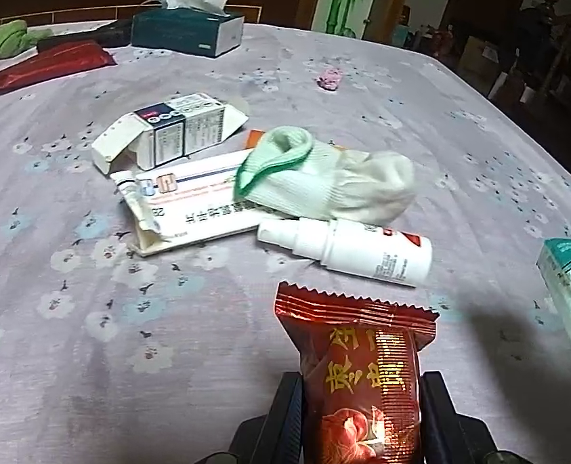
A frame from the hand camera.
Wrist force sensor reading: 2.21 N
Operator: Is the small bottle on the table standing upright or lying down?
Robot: The bottle is lying on its side.
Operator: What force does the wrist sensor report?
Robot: 2.21 N
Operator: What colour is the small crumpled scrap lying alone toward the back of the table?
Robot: Pink
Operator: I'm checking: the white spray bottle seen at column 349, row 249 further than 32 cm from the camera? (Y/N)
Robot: N
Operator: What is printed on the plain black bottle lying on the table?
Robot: The bottle lying on the table is not black; it is white with some red near its base.
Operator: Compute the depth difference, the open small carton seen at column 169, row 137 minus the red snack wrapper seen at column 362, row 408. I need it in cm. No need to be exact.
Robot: 21
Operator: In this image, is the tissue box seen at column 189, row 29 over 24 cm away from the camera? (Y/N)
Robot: Y
